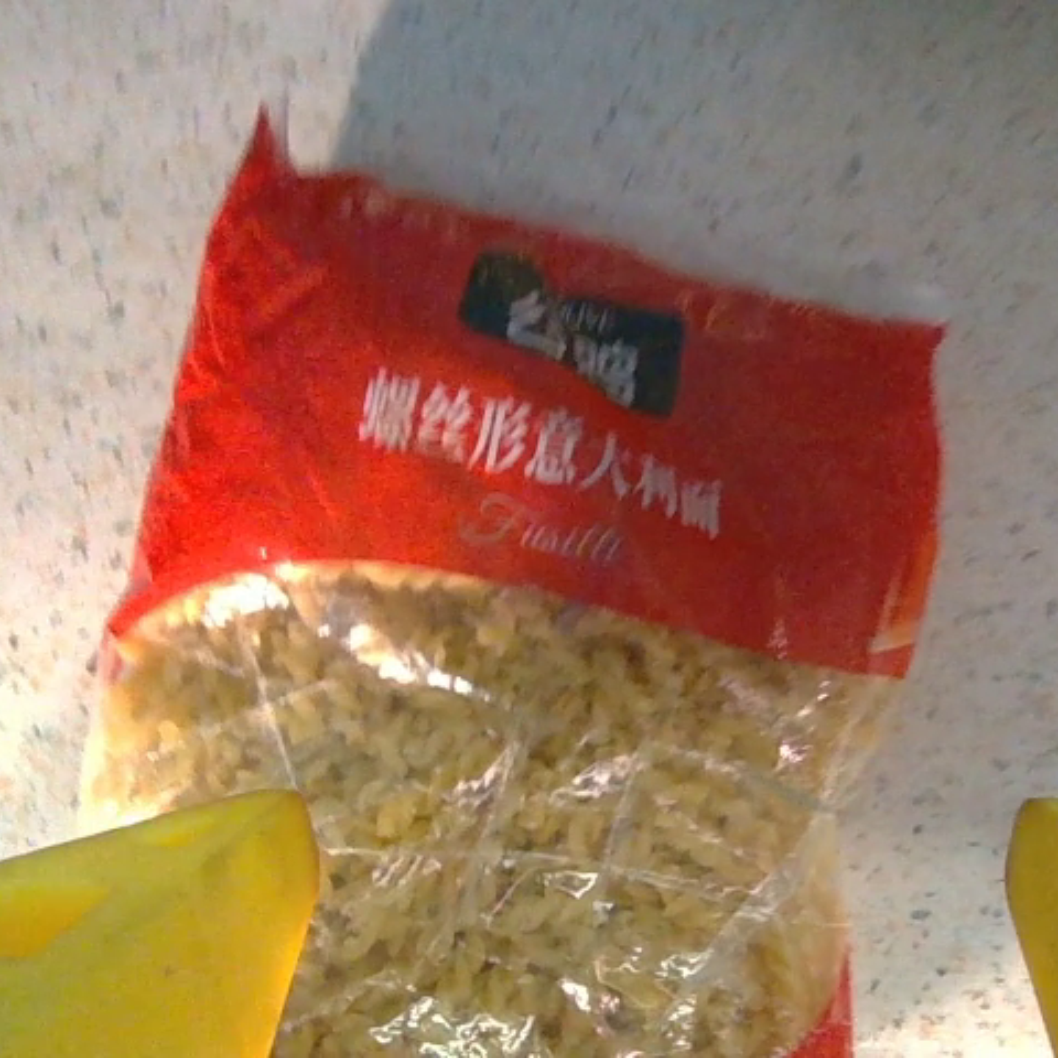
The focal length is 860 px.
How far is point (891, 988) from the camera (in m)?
0.202
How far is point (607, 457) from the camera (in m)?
0.168
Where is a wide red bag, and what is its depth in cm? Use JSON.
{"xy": [536, 541], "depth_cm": 16.3}
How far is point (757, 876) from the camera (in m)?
0.163
